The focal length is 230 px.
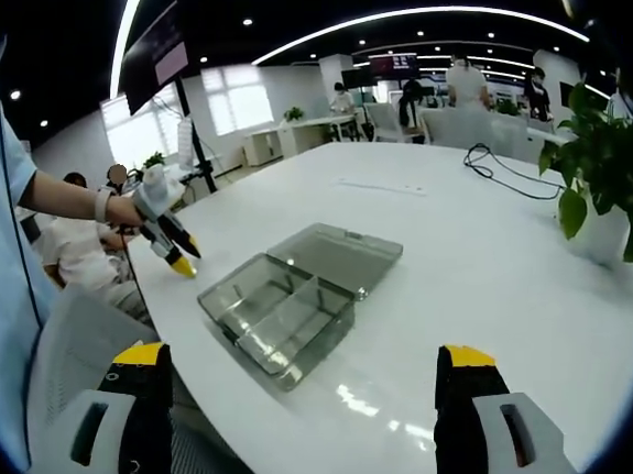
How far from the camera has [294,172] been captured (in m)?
0.861

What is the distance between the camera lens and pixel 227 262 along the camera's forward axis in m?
0.408

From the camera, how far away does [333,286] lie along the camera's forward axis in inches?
9.66

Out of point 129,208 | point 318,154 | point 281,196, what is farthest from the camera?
point 318,154

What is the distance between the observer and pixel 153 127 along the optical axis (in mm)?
3363

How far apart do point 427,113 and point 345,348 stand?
1.817 m

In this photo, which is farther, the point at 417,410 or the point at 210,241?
the point at 210,241

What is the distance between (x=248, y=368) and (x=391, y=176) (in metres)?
0.607

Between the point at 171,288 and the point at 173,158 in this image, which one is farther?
the point at 173,158

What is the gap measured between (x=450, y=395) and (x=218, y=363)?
24.6cm

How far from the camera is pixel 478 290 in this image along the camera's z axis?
243 mm

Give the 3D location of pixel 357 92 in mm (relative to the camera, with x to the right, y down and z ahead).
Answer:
(711, -2434, 3353)

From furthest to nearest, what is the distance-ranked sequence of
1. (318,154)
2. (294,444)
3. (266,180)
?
(318,154) > (266,180) > (294,444)

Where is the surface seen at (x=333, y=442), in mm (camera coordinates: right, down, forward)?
(17, 172, 138)

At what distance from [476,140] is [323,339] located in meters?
1.496

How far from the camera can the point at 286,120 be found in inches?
161.20

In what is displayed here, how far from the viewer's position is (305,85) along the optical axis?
5349 mm

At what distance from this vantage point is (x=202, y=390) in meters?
0.192

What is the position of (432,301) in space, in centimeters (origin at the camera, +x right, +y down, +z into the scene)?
(14.1, 7.7, 25.1)

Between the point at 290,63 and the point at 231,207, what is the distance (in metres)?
6.087

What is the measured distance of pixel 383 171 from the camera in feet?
2.262

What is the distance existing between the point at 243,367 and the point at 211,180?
3.320 feet

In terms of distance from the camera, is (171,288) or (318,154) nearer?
(171,288)
